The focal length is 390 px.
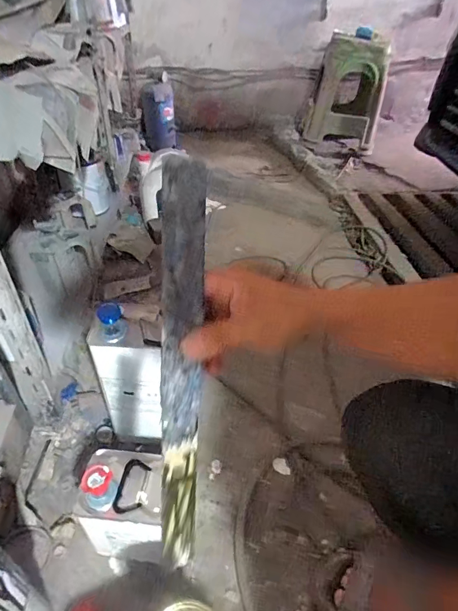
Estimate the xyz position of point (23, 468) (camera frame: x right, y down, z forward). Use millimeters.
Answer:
(-416, 331, 782)

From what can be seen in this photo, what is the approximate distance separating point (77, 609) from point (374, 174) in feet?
7.682

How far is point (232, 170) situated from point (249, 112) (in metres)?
0.754

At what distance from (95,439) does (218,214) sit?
1.202 metres

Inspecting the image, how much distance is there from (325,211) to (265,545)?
4.751ft

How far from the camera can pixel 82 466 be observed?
0.812 meters

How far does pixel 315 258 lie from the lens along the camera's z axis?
1481mm

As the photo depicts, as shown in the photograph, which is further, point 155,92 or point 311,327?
point 155,92

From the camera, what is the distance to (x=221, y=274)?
0.293 meters

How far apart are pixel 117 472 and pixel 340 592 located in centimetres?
40.0

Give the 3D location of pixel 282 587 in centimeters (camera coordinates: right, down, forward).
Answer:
(8.8, 46.7, 64.1)

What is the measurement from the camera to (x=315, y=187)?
1.928 m

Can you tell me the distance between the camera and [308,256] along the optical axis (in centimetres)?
148.4

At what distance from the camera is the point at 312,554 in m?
0.683

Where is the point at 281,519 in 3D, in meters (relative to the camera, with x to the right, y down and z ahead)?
(0.101, 0.407, 0.738)

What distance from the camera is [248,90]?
8.097 ft

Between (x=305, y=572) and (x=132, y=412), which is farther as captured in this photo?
(x=132, y=412)

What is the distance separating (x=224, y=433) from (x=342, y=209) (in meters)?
1.362

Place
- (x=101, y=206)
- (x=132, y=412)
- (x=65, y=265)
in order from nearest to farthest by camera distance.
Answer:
(x=132, y=412) < (x=65, y=265) < (x=101, y=206)

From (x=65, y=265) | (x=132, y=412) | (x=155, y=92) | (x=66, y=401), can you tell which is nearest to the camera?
(x=132, y=412)

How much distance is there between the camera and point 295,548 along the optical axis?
69.3 centimetres

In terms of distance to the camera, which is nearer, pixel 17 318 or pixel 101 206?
pixel 17 318

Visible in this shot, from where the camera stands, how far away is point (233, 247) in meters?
1.418
